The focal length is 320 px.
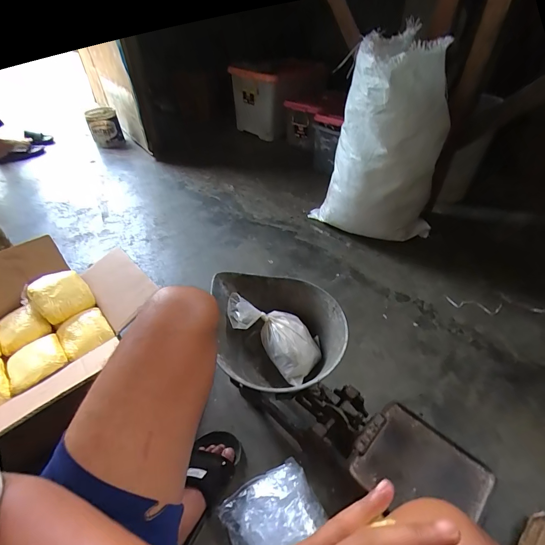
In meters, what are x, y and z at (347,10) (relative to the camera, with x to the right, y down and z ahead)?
(0.297, -1.037, 1.253)

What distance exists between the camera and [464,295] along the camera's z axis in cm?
98.3

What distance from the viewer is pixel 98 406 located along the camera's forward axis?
362mm

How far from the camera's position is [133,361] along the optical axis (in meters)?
0.377

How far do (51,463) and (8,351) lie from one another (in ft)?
1.375

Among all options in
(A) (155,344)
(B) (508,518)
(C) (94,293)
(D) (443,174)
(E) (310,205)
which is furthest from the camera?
(E) (310,205)

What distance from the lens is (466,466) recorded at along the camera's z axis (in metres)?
0.490

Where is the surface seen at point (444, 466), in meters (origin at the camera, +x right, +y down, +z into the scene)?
(0.266, 0.300, 0.490)

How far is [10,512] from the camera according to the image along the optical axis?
26.1cm

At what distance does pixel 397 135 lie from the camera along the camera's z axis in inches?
33.92

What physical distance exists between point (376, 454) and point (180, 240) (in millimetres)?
1007

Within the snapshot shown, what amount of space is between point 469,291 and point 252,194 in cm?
96.3

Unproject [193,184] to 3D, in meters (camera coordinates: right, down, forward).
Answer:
(-0.436, -0.491, 1.762)

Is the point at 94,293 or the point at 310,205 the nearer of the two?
the point at 94,293

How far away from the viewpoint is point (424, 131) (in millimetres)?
891

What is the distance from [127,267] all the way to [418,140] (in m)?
0.856

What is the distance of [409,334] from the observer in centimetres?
88.7

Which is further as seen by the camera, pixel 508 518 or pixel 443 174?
pixel 443 174

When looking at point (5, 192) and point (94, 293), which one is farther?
point (5, 192)

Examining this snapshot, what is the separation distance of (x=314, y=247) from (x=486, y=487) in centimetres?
83.3

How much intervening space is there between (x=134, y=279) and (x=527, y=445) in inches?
37.16

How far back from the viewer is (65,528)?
25.8cm

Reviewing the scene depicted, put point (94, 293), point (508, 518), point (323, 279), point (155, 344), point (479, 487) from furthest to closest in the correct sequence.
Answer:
point (323, 279), point (94, 293), point (508, 518), point (479, 487), point (155, 344)
